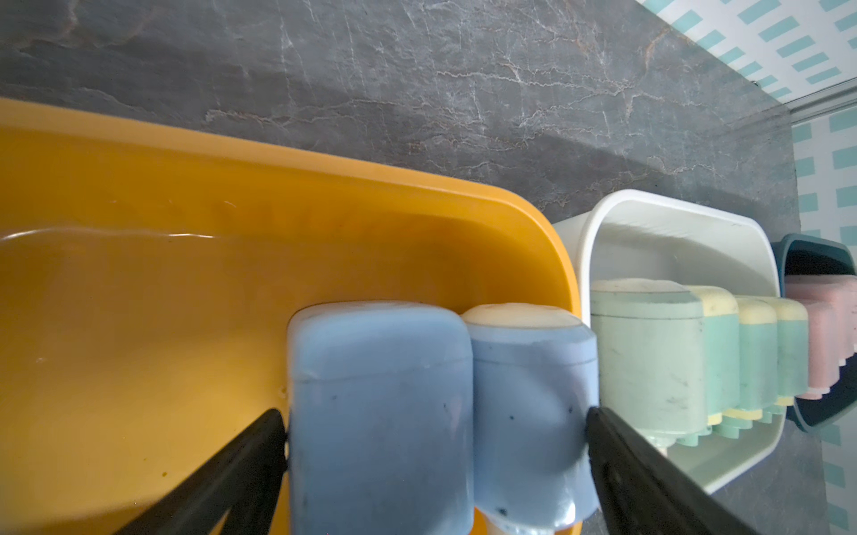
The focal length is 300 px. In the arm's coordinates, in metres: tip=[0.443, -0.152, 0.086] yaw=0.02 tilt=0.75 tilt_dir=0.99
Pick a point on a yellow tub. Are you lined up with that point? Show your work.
Yellow tub: pixel (174, 236)
Going straight down, the gripper lands at: (432, 428)
Offset right in the picture ≈ -0.085 m
Offset up in the picture ≈ 0.063 m
Picture right, in the arm's axes = (cos(yaw), sin(yaw)) = (cos(0.02), sin(0.02)) = (1.000, 0.020)
Picture up, in the arm's axes = (-sin(yaw), cos(yaw)) = (-0.020, 1.000)
Move = offset right × picture right + offset up × picture up = -0.085 × (1.000, 0.020) + 0.063 × (-0.020, 1.000) = (-0.086, 0.061) m
Target = tip + move = (0.443, -0.152) + (-0.086, 0.061) = (0.357, -0.091) m
Distance to move = √((-0.086)² + 0.061²) = 0.105 m
Lined up (within 0.02 m)? 0.105 ≥ 0.02, so no
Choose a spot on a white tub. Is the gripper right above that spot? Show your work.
White tub: pixel (644, 235)
Going straight down, the gripper lands at: (432, 428)
Offset right in the picture ≈ 0.222 m
Offset up in the picture ≈ 0.087 m
Picture right, in the arm's axes = (cos(yaw), sin(yaw)) = (cos(0.02), sin(0.02)) = (1.000, 0.020)
Picture up, in the arm's axes = (-sin(yaw), cos(yaw)) = (-0.020, 1.000)
Move = offset right × picture right + offset up × picture up = 0.222 × (1.000, 0.020) + 0.087 × (-0.020, 1.000) = (0.220, 0.091) m
Target = tip + move = (0.443, -0.152) + (0.220, 0.091) = (0.663, -0.061) m
Distance to move = √(0.220² + 0.091²) = 0.238 m
Lined up (within 0.02 m)? 0.238 ≥ 0.02, so no
